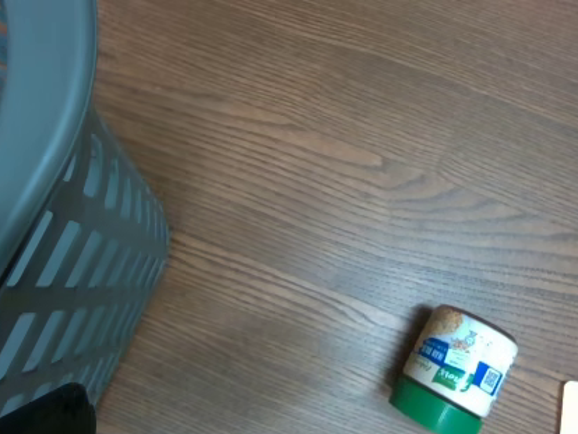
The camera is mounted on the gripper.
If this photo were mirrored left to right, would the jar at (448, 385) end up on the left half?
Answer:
yes
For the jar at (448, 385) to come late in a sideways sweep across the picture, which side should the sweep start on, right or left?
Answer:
left
